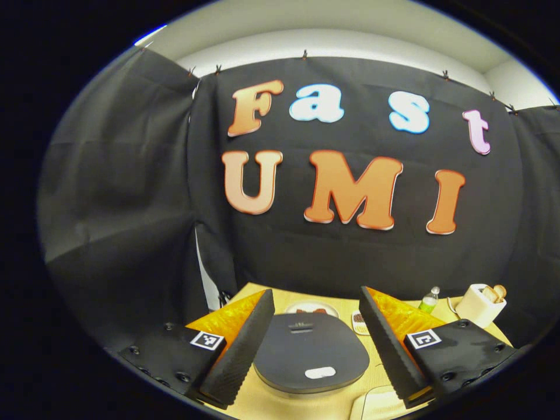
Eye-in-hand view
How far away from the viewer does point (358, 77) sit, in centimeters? About 59.8 cm from the camera.
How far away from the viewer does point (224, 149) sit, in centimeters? About 89.3 cm from the camera.
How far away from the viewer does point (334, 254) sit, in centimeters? About 75.6 cm from the camera.
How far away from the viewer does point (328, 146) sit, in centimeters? About 69.8 cm from the camera.
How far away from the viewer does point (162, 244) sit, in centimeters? About 77.9 cm from the camera.
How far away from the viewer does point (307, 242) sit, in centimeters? About 79.8 cm from the camera.
